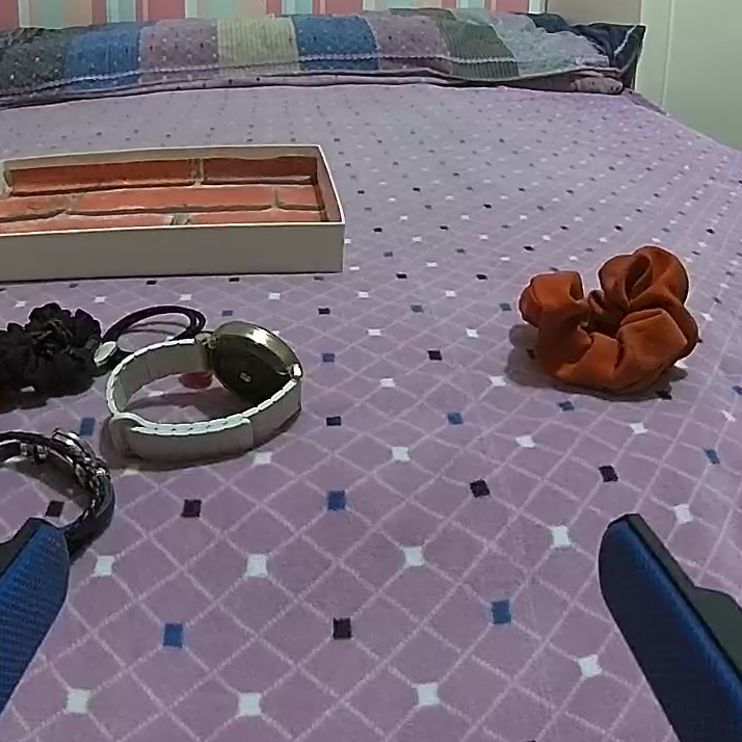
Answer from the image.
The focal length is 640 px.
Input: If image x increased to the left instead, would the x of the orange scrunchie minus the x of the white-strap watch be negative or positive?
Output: negative
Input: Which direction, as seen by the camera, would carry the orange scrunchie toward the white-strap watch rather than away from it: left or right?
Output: left
